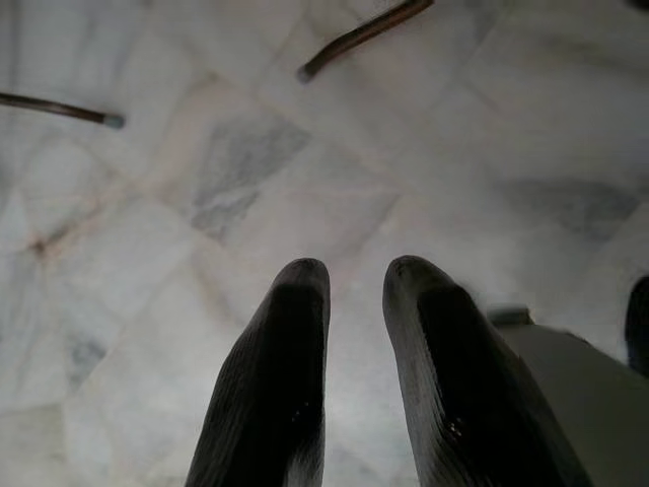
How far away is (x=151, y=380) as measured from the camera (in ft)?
2.58

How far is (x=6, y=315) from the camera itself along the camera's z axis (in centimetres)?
87.8

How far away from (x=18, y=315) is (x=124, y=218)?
1.080ft

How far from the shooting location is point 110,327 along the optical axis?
2.673ft

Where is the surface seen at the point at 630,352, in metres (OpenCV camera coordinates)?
(0.430, 0.157, 0.576)

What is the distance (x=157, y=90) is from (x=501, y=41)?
64.2 centimetres

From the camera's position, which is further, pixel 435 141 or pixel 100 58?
pixel 100 58

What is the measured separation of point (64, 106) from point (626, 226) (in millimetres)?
975

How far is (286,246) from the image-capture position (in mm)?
703

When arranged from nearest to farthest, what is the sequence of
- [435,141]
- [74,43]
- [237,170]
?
[435,141] → [237,170] → [74,43]

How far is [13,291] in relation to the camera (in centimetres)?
87.5

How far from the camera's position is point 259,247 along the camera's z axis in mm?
719

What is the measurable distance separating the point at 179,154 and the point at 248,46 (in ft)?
0.81

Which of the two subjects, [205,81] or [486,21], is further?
[205,81]

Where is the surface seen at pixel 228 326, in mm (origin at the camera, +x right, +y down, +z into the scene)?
(-176, 151, 734)

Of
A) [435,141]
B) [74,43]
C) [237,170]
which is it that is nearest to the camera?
[435,141]

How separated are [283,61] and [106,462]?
0.85 m

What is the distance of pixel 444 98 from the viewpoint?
64.7cm

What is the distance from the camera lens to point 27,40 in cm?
88.4

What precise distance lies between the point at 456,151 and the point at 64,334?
84.1cm

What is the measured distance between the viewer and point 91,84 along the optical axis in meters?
0.85

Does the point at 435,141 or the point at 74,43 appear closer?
the point at 435,141

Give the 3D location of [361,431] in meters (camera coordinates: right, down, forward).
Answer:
(0.055, 0.304, 0.652)
